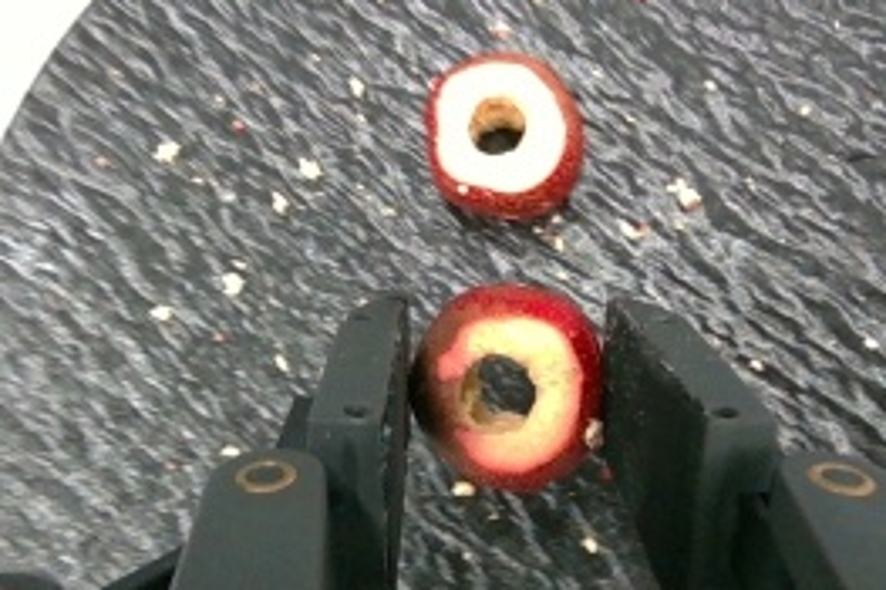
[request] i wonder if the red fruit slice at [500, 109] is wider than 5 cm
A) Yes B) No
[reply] B)
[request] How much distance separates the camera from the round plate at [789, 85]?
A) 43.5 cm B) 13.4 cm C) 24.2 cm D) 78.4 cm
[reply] B)
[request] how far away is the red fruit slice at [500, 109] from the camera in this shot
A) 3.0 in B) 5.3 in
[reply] B)
